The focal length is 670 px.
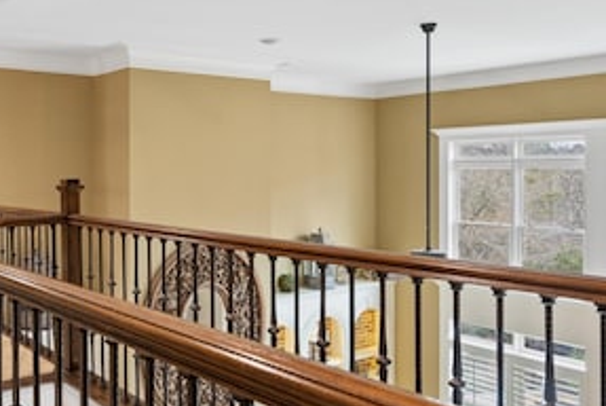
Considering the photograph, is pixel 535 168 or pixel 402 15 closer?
pixel 402 15

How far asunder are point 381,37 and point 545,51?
1.83 m

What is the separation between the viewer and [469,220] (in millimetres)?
8668

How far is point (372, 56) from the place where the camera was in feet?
23.0

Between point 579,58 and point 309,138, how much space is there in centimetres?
297

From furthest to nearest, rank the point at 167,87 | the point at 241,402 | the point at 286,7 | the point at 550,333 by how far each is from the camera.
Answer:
the point at 167,87 > the point at 286,7 > the point at 550,333 > the point at 241,402

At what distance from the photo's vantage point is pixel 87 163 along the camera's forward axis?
6.63 meters

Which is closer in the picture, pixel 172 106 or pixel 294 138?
pixel 172 106

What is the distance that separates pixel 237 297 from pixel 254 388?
6.18 m

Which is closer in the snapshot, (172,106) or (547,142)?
(172,106)

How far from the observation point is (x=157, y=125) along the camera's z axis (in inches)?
250

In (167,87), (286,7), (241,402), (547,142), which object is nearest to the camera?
(241,402)

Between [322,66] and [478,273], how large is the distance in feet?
18.5

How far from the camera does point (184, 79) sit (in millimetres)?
6556

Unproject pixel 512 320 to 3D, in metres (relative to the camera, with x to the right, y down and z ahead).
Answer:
(2.16, 1.23, 7.95)

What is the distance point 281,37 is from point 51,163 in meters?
2.56

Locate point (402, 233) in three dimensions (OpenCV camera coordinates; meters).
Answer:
(1.21, 0.37, 9.14)

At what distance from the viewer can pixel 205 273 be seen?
6531mm

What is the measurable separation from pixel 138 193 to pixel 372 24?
2592 millimetres

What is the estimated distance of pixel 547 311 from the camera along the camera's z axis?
225cm

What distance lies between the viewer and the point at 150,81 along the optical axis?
626cm

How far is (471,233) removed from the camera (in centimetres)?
867

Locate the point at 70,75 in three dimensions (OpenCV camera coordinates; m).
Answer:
(-2.35, -1.29, 6.43)
